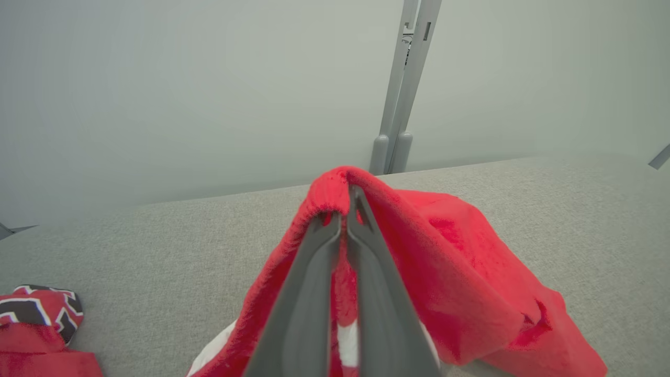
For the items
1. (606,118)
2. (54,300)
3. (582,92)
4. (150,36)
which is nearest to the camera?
(54,300)

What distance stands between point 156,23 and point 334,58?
0.309 m

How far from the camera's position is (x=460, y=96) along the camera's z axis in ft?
2.068

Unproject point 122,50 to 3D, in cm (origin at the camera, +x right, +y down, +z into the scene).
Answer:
(-36.2, -22.0, 42.0)

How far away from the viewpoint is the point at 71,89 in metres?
0.438

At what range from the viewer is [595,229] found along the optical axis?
308 millimetres

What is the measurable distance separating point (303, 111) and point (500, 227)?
432 mm

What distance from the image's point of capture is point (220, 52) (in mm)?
457

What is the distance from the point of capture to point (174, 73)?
0.463 meters

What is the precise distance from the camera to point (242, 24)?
436 mm

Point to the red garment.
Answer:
(444, 262)

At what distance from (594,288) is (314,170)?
56.5cm

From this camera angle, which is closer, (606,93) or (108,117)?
(108,117)

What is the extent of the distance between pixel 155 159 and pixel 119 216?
30.6cm

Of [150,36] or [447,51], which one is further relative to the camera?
[447,51]

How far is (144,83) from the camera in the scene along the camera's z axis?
1.516 ft

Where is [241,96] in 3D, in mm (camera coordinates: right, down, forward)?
(-190, -169, 518)

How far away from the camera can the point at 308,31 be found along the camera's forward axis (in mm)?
465
